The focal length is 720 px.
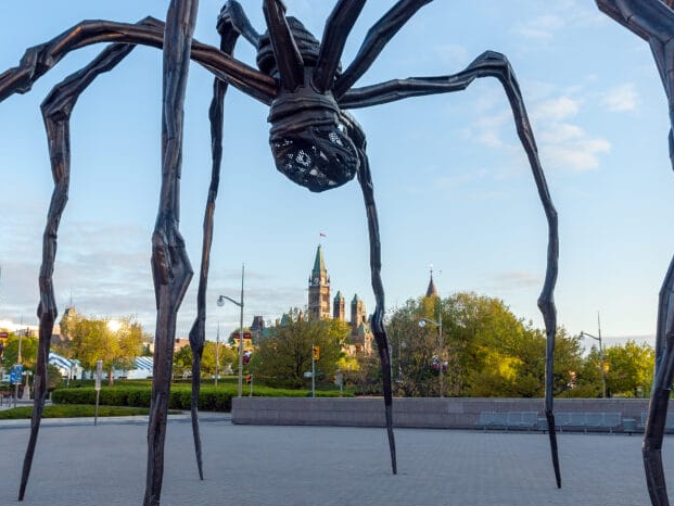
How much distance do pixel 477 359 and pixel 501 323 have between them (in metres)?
2.79

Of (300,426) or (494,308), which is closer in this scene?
(300,426)

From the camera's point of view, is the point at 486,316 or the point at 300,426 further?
the point at 486,316

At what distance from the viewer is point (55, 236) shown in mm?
5993

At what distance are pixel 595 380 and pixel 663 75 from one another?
3635 centimetres

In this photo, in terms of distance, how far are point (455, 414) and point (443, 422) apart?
44 centimetres

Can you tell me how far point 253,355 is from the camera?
46808 mm

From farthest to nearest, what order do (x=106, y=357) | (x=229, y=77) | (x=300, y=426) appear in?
(x=106, y=357) > (x=300, y=426) > (x=229, y=77)

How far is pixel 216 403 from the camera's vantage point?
1295 inches

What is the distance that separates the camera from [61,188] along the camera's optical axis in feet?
19.9

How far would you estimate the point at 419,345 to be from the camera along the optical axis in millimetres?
41285

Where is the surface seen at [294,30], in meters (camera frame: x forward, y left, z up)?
(6.05, 0.36, 1.87)

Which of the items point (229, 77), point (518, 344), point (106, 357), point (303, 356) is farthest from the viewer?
point (106, 357)

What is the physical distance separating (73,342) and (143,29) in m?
60.4

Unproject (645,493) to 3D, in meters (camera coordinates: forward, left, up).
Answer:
(8.37, -3.51, -2.74)

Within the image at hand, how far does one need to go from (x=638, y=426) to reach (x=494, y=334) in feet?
74.6

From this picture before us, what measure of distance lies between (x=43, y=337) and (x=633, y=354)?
1645 inches

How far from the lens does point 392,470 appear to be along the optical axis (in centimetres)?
1024

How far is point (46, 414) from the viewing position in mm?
26289

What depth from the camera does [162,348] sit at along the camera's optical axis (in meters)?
3.06

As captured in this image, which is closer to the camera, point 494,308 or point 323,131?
point 323,131

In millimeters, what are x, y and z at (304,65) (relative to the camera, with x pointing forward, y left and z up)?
(5818, 266, 1513)

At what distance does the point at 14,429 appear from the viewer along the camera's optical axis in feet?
69.8
